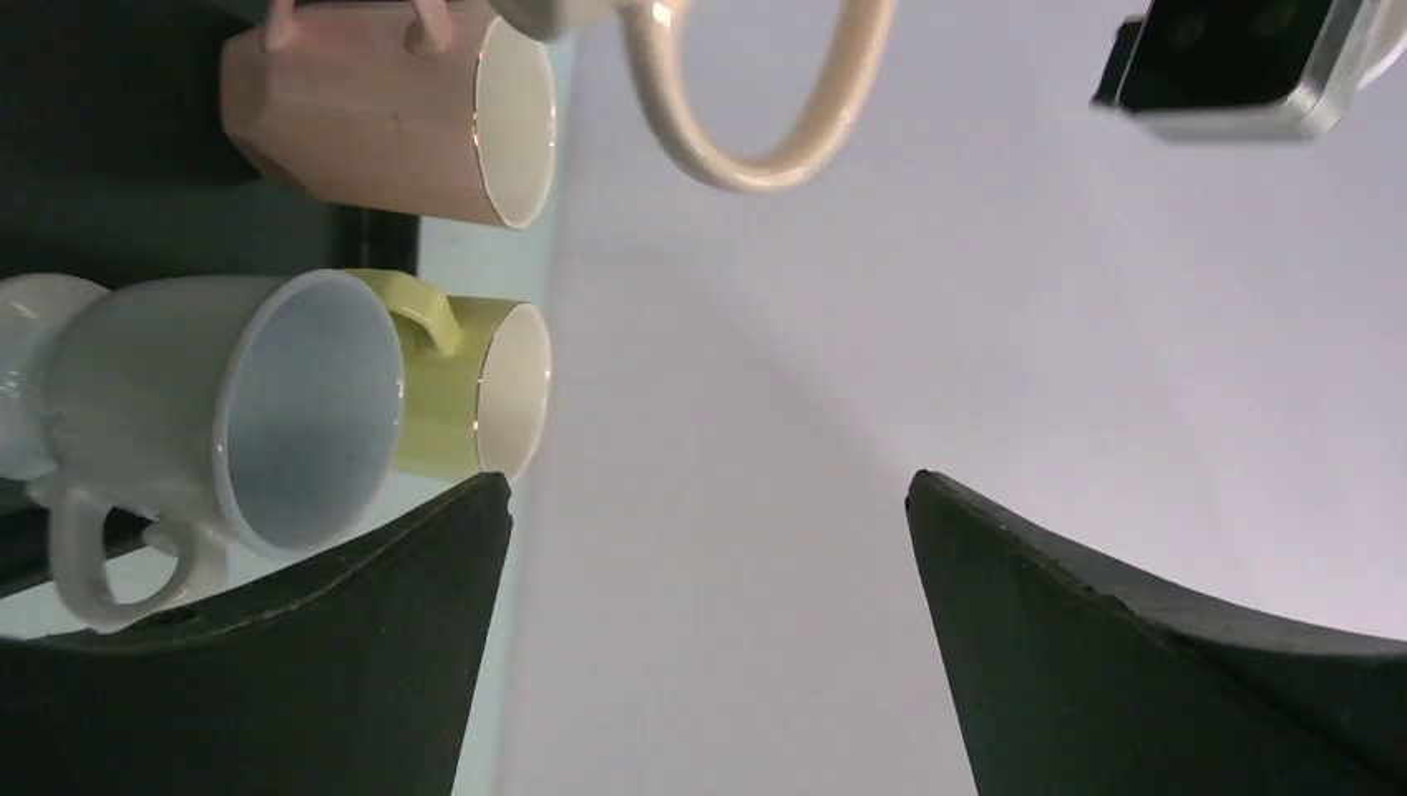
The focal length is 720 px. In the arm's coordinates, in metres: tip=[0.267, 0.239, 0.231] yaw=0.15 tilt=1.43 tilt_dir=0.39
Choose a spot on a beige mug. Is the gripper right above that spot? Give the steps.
Beige mug: pixel (778, 169)
Spot straight below the gripper: left of the image
Gap right in the image ≈ 0.014 m
Gap up in the image ≈ 0.062 m
Image right, in the arm's axes = (cos(yaw), sin(yaw)) = (cos(0.15), sin(0.15)) = (0.989, 0.149)
Image up, in the arm's axes = (-sin(yaw), cos(yaw)) = (-0.149, 0.989)
Move = gap right · image right + gap up · image up = 0.014 · (0.989, 0.149) + 0.062 · (-0.149, 0.989) = (0.005, 0.063) m
Goal = tip + move = (0.267, 0.239) + (0.005, 0.063) = (0.272, 0.302) m
Distance to move = √(0.005² + 0.063²) = 0.063 m
Lined up (within 0.02 m)? 0.063 ≥ 0.02, so no
